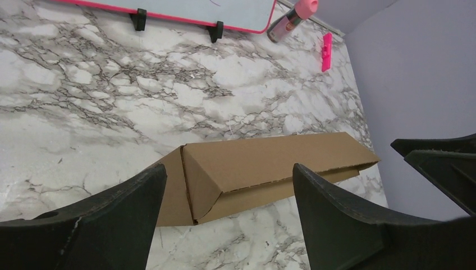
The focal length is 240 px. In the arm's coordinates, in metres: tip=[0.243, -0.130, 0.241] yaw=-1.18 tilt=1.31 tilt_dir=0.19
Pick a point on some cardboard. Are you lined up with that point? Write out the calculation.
Cardboard: pixel (228, 175)
Spot straight below the gripper: (175, 188)
Gap right in the image ≈ 0.026 m
Gap up in the image ≈ 0.006 m
Image right, in the arm's axes = (cos(yaw), sin(yaw)) = (cos(-1.18), sin(-1.18)) = (0.381, -0.925)
Image up, in the arm's axes = (-sin(yaw), cos(yaw)) = (0.925, 0.381)
Move = gap right × image right + gap up × image up = 0.026 × (0.381, -0.925) + 0.006 × (0.925, 0.381) = (0.015, -0.022) m
New position = tip + move = (0.243, -0.130) + (0.015, -0.022) = (0.258, -0.152) m
Distance to move = √(0.015² + (-0.022)²) = 0.027 m
Lined up (within 0.02 m)? 0.027 ≥ 0.02, so no
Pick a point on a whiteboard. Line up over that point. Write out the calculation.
Whiteboard: pixel (243, 15)
Spot straight below the gripper: (175, 188)
Gap right in the image ≈ 0.146 m
Gap up in the image ≈ 0.377 m
Image right, in the arm's axes = (cos(yaw), sin(yaw)) = (cos(-1.18), sin(-1.18)) = (0.381, -0.925)
Image up, in the arm's axes = (-sin(yaw), cos(yaw)) = (0.925, 0.381)
Move = gap right × image right + gap up × image up = 0.146 × (0.381, -0.925) + 0.377 × (0.925, 0.381) = (0.404, 0.009) m
New position = tip + move = (0.243, -0.130) + (0.404, 0.009) = (0.647, -0.121) m
Distance to move = √(0.404² + 0.009²) = 0.404 m
Lined up already (within 0.02 m)? 0.404 ≥ 0.02, so no
